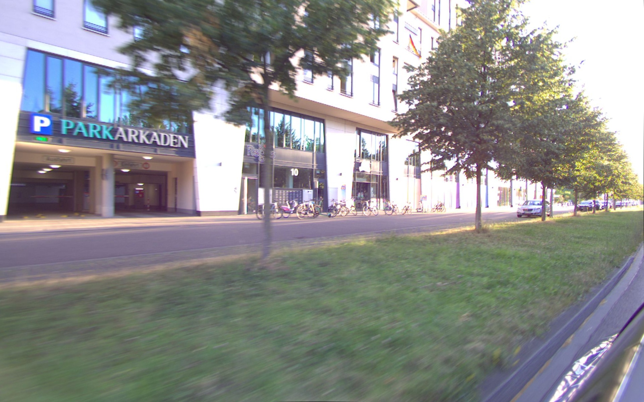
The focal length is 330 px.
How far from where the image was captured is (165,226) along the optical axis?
42.9 ft

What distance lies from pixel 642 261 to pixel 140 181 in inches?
1172

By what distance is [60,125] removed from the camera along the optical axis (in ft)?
47.3

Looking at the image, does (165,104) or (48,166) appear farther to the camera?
(48,166)

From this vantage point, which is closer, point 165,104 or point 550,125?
point 165,104

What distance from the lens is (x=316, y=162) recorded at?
24.8 meters

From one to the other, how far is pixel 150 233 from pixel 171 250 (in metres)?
3.37

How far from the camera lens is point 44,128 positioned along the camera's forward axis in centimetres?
1394

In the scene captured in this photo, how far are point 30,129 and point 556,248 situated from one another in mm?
19253

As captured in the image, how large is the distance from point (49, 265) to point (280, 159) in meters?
16.8

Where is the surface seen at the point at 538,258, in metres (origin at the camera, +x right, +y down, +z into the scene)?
(4.60, 1.22, 6.93)

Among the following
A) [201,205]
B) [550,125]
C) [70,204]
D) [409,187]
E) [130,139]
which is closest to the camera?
[550,125]

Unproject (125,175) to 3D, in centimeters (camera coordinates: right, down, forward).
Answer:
(-1681, -184, 2920)

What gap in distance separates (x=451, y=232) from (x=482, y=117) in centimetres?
398

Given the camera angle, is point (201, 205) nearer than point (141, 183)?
Yes

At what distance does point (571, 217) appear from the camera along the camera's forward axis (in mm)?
22644

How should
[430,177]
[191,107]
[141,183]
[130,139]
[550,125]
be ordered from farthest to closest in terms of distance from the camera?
[430,177] → [141,183] → [130,139] → [550,125] → [191,107]

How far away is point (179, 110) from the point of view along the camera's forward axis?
5.02 m

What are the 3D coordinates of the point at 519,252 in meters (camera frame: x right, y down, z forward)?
(4.72, 1.25, 7.81)

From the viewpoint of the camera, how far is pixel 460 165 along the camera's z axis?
1452cm

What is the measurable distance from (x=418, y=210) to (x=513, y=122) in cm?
1962

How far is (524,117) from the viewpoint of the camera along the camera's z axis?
1135 cm

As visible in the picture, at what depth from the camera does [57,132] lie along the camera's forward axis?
47.1 feet
